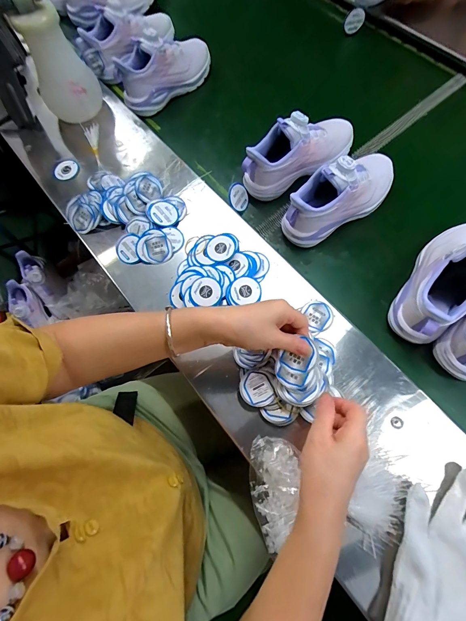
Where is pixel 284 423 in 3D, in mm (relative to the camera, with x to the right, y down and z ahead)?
(67, 148, 402)

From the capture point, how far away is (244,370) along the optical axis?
0.429 metres

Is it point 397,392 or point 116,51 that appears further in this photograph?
point 116,51

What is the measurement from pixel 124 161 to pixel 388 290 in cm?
51.8

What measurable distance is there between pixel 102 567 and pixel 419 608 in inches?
12.68

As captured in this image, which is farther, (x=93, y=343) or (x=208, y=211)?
(x=208, y=211)

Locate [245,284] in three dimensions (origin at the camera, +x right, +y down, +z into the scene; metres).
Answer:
(0.020, -0.041, 0.474)

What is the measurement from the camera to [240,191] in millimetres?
544

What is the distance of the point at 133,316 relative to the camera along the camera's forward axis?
1.194 feet

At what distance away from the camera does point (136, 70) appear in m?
0.572

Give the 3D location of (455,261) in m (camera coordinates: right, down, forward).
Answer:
(0.287, -0.063, 0.397)

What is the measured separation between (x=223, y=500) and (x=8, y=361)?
0.383 m

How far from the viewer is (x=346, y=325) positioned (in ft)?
1.488

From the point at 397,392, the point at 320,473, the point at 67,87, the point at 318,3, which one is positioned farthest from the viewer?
the point at 318,3

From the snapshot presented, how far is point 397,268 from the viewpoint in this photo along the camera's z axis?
1.657 ft

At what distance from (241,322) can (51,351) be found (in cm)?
20.4

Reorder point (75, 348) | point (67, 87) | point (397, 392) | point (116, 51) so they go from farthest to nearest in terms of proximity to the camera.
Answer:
point (116, 51), point (67, 87), point (397, 392), point (75, 348)

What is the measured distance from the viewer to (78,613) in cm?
20.7

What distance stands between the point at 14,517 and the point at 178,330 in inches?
8.01

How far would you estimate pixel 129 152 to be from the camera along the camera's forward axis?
582mm

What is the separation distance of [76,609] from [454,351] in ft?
1.556

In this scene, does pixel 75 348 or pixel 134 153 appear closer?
pixel 75 348

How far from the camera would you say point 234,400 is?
1.671ft
